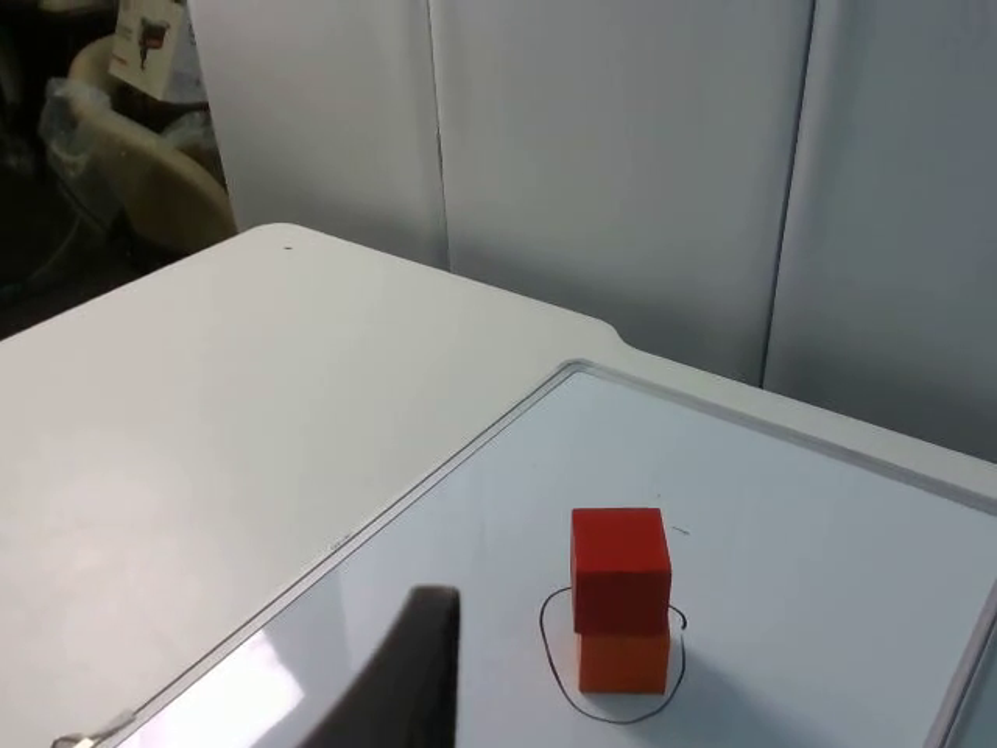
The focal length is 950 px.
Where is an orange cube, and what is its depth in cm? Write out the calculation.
Location: (614, 663)
Edges: (578, 662), (667, 662)
Apparent span = 667 - 578 = 89 px
Physical span ~ 5.0 cm
Distance = focal length * physical span / apparent span = 950 * 5.0 / 89 = 53.4 cm
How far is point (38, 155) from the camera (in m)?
2.11
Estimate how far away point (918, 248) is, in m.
0.75
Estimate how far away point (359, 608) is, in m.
0.62
